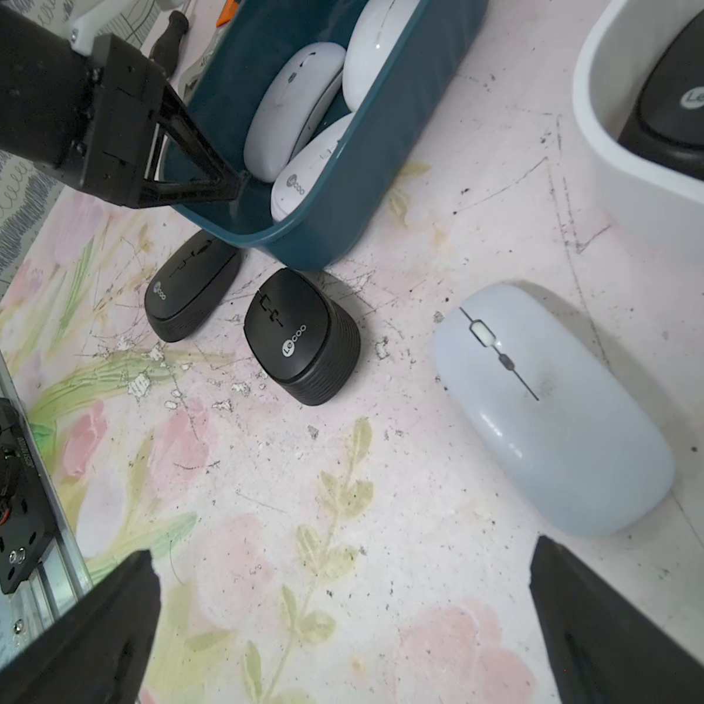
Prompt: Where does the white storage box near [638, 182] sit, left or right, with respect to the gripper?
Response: Right

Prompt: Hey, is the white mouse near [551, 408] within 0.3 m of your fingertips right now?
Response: Yes

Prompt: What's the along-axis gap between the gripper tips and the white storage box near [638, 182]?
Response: 8.2 cm

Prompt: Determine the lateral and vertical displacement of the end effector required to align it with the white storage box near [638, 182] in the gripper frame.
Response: Right 10.0 cm / up 7.4 cm

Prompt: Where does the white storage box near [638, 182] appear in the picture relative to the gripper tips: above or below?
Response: Above

